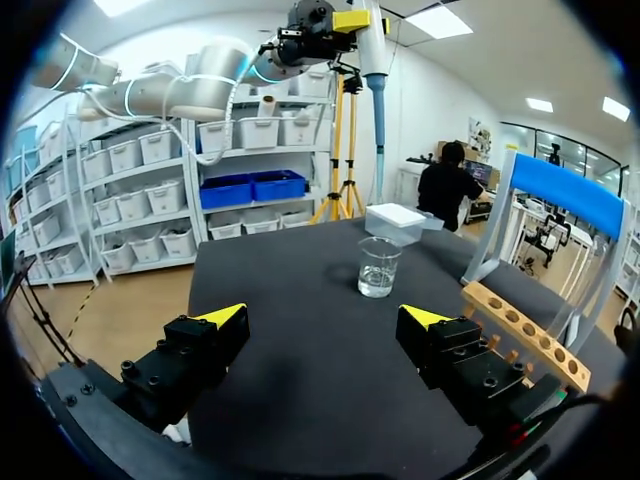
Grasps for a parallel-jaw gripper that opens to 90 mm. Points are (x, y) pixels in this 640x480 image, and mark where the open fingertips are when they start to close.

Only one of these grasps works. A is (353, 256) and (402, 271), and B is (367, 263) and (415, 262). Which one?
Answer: A

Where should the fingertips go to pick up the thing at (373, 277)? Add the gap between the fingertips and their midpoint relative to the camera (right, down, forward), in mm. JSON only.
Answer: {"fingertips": [[350, 259], [404, 267]], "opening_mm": 88, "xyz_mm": [85, 48, 327]}

